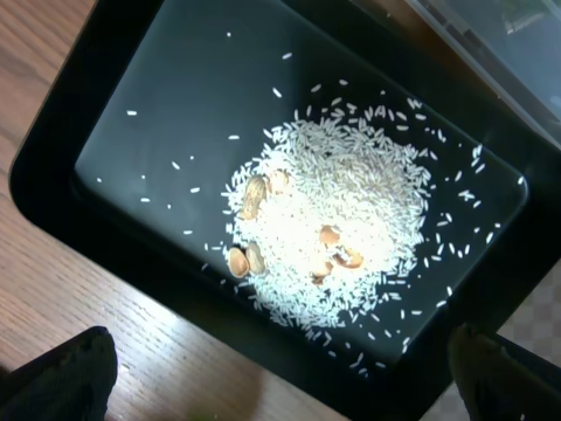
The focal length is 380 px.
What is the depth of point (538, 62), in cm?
21.5
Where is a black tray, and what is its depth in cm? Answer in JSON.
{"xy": [202, 75], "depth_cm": 22.6}
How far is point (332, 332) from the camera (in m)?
0.255
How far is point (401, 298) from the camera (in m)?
0.249
